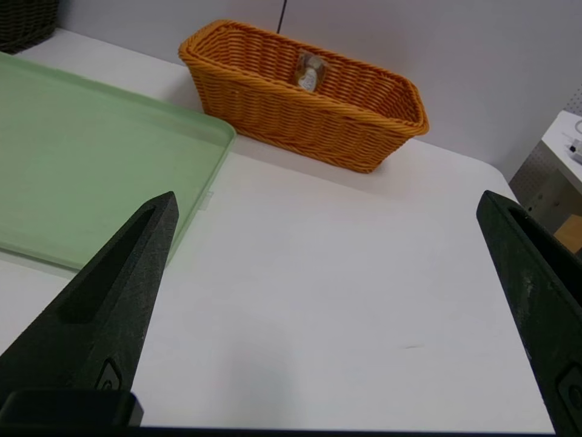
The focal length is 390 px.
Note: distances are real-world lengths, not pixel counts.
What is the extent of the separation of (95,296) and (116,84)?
1.666 ft

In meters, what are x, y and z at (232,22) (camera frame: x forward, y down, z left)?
(0.551, -0.274, 0.082)

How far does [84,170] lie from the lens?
1.186 ft

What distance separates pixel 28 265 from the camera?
27.2 centimetres

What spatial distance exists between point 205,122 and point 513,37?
435mm

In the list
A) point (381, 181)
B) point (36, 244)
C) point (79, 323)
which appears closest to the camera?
point (79, 323)

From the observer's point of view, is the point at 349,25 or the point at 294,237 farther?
the point at 349,25

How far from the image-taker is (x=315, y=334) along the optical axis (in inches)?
11.55

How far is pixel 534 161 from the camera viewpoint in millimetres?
941

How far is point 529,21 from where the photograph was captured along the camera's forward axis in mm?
524

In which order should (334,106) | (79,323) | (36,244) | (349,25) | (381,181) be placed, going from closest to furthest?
(79,323)
(36,244)
(334,106)
(381,181)
(349,25)

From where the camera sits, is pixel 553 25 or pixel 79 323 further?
pixel 553 25

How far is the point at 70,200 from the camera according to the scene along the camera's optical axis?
1.078 ft

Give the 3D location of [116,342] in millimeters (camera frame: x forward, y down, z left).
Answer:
(77, 25, 35)

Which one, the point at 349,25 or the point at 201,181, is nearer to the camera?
the point at 201,181

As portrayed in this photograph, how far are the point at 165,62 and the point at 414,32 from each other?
1.221 ft

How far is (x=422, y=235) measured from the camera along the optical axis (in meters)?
0.432

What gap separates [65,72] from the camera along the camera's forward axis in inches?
18.47

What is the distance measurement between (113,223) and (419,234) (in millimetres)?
307

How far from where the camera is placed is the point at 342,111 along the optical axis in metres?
0.422

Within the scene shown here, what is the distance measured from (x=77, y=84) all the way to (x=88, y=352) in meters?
0.497

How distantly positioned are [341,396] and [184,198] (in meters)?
0.220

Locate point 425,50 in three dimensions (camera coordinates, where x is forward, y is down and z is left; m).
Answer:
(0.561, -0.240, -0.192)
